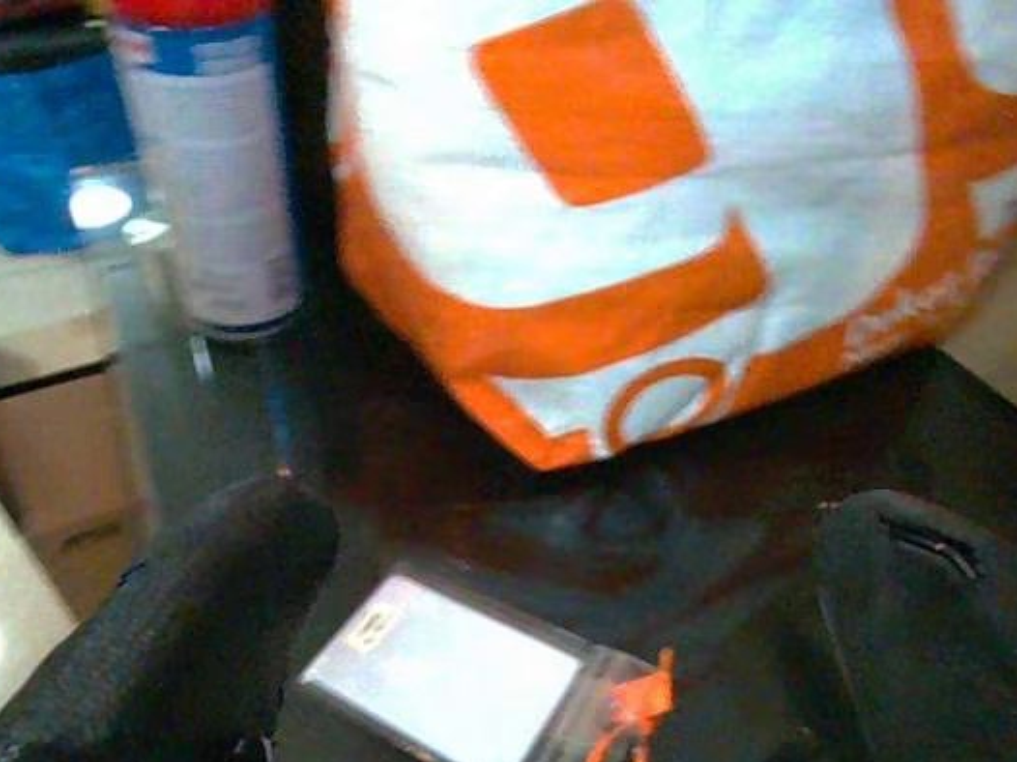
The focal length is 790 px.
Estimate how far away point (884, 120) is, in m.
0.249
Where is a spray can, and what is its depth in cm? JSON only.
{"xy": [196, 58], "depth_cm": 27.4}
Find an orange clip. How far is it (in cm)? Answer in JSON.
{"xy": [646, 697], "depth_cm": 24.8}
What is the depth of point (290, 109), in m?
0.311
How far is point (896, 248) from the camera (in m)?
0.298
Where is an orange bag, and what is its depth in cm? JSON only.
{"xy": [639, 217], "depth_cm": 24.6}
